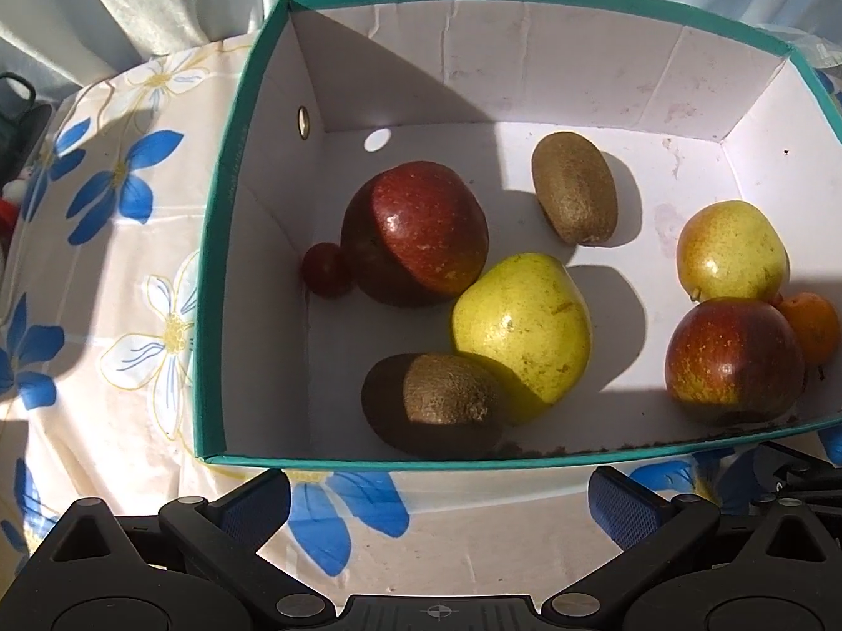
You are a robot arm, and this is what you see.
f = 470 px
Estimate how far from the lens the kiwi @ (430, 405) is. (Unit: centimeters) about 16.0 cm
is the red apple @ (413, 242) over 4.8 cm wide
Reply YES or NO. YES
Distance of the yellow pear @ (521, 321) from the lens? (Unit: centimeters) about 17.3 cm
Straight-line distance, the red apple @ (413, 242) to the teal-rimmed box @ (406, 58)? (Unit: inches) about 4.6 in
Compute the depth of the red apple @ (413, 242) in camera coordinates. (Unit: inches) about 7.0 in
